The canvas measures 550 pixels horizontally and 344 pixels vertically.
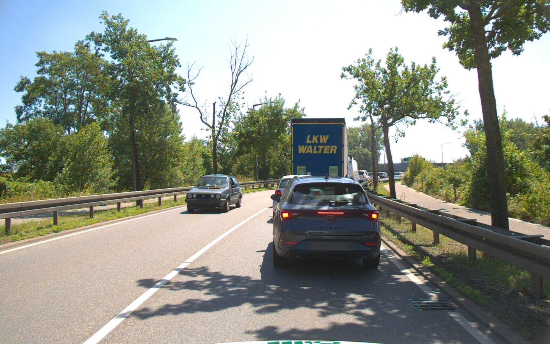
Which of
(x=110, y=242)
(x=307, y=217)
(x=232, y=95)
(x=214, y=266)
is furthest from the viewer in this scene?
(x=232, y=95)

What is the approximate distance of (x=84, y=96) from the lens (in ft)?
146

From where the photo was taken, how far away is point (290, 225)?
6.75m

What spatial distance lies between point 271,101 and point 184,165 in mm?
9787

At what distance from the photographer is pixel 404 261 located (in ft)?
26.7

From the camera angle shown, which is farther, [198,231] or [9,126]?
[9,126]

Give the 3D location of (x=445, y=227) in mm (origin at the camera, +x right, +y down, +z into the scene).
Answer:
(2727, 911, 7601)

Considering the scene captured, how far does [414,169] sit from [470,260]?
1295 inches

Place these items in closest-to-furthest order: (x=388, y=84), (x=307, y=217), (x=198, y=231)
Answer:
(x=307, y=217) < (x=198, y=231) < (x=388, y=84)

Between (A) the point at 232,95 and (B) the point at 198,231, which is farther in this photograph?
(A) the point at 232,95

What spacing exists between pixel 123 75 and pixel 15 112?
28.0 meters

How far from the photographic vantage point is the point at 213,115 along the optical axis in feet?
105

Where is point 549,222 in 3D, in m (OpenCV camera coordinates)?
(6.87, 1.29, 11.75)

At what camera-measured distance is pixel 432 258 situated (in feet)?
24.6

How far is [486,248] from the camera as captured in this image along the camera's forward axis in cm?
592

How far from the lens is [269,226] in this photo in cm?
1401

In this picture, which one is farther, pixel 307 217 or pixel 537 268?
pixel 307 217

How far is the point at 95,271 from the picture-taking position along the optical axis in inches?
280

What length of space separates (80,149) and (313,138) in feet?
52.4

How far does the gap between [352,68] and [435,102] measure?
3.96 metres

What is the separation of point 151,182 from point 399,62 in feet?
68.5

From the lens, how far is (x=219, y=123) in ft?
103

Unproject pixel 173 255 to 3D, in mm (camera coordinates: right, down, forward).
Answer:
(-1945, 1510, 8488)
